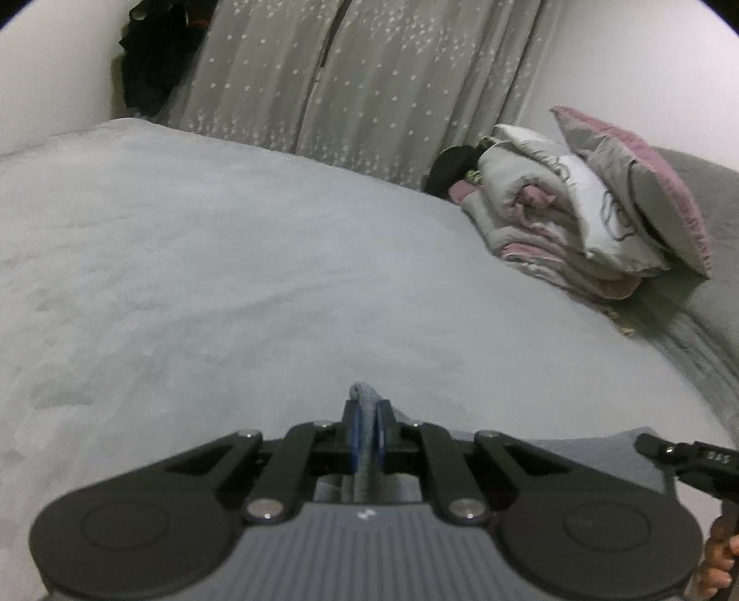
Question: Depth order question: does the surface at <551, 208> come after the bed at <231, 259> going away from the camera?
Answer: Yep

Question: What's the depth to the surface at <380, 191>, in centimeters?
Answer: 98.3 cm

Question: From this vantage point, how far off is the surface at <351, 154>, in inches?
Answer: 81.5 in

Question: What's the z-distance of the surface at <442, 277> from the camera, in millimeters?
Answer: 525 mm

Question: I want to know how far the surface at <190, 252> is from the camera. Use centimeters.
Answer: 34.5 cm

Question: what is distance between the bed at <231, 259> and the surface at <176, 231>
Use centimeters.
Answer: 9.8 cm

